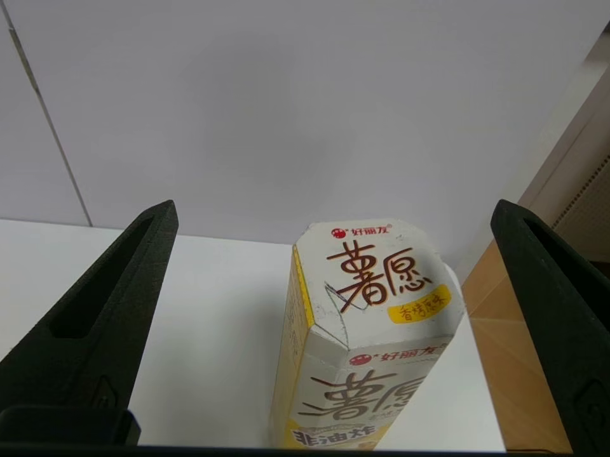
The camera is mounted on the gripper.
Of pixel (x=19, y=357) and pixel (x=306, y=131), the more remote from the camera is pixel (x=306, y=131).
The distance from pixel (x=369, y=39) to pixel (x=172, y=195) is 23 centimetres.
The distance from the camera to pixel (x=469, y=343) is 41 centimetres.
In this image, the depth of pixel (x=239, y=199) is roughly 40 centimetres.
